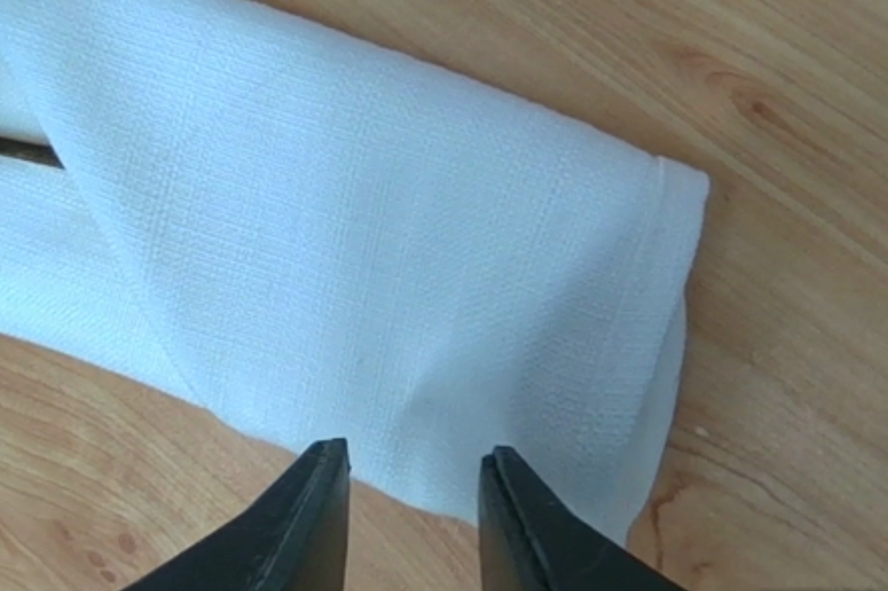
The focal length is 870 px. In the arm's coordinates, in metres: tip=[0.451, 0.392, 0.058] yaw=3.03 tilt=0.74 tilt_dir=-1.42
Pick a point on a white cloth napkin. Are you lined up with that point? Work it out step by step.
White cloth napkin: pixel (338, 242)
Spot straight below the gripper: (434, 430)
Offset right in the image ~ -0.018 m
Offset up in the image ~ 0.036 m
Image right, in the arm's axes = (cos(yaw), sin(yaw)) = (cos(3.03), sin(3.03)) = (-0.994, 0.111)
Image up, in the arm's axes = (-sin(yaw), cos(yaw)) = (-0.111, -0.994)
Move = offset right * image right + offset up * image up = -0.018 * (-0.994, 0.111) + 0.036 * (-0.111, -0.994) = (0.014, -0.038) m
Target = tip + move = (0.451, 0.392) + (0.014, -0.038) = (0.465, 0.354) m
Distance to move = sqrt(0.014**2 + (-0.038)**2) = 0.040 m
Lined up (within 0.02 m)? 0.040 >= 0.02, so no
